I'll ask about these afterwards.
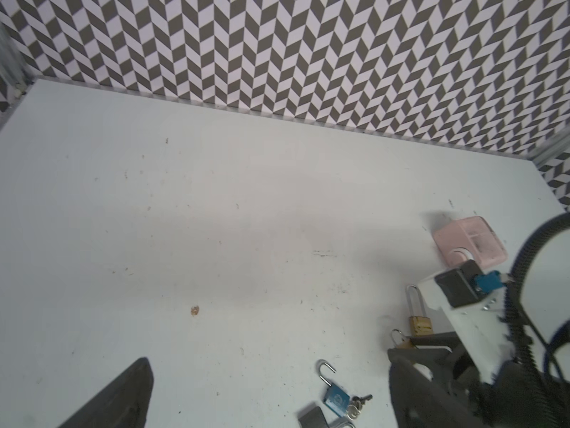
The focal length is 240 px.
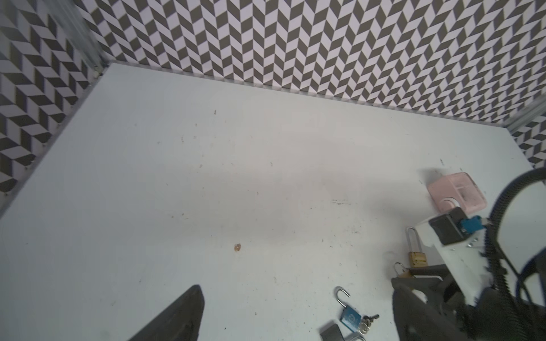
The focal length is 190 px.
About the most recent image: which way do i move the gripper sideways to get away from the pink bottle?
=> Left
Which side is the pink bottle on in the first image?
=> Right
